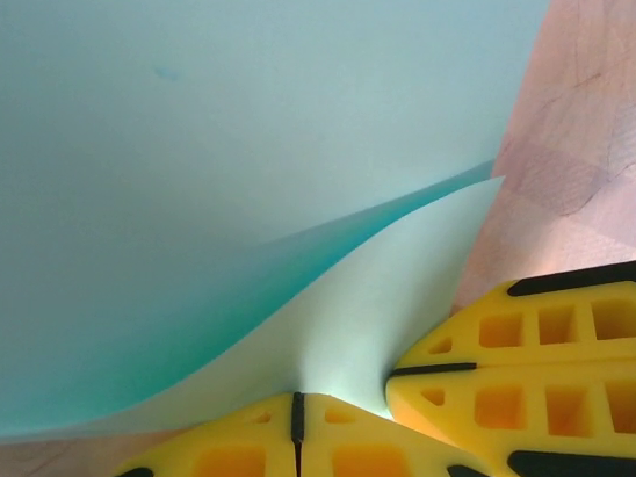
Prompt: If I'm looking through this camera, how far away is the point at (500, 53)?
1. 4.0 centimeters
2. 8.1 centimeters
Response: 2.

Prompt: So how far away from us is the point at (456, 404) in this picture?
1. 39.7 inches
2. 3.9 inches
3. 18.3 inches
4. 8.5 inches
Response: 2.

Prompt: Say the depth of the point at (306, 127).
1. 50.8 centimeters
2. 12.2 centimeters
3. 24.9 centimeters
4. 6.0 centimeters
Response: 4.

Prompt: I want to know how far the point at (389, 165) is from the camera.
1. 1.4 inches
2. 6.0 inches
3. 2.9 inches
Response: 3.

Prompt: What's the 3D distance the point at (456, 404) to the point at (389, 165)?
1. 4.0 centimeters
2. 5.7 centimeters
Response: 2.

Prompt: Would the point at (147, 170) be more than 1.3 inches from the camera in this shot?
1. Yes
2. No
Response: 1.

